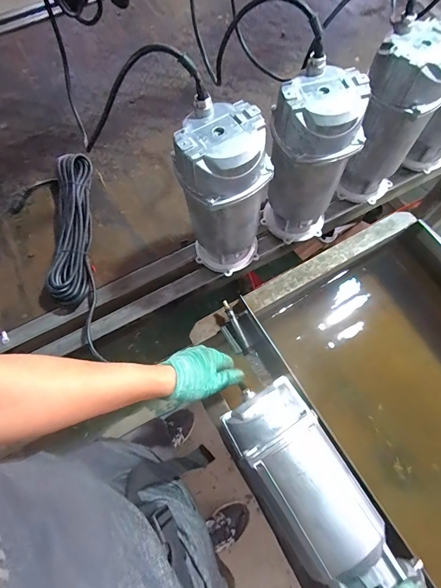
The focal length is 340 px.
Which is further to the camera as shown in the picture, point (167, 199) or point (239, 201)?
point (167, 199)

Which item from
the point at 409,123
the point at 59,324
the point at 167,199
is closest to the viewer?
the point at 409,123

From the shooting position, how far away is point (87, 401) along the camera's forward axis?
1.360 ft

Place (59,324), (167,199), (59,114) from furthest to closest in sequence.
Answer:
(59,114), (167,199), (59,324)

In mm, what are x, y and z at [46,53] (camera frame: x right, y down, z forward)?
(-500, -689, 972)

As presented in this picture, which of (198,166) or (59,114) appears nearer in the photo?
(198,166)

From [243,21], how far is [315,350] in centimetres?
100.2

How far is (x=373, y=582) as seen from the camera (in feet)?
1.34

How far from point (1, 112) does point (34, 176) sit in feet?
0.92

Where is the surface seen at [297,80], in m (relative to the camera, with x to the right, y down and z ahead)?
(0.108, -0.302, 0.479)

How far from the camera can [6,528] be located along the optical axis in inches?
7.81

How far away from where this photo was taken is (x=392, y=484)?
69.3 centimetres

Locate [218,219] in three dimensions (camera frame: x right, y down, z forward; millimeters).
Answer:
(-3, -116, 529)

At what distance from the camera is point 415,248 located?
0.76m

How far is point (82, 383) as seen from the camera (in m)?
0.41

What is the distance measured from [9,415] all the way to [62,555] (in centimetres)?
17.9

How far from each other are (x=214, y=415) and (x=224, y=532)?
804mm

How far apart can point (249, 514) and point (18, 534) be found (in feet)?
4.07

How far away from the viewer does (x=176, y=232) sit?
73.1 cm

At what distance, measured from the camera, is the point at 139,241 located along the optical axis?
2.412ft

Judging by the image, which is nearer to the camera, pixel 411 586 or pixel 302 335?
pixel 411 586

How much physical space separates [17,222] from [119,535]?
2.315ft

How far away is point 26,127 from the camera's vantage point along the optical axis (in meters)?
0.88
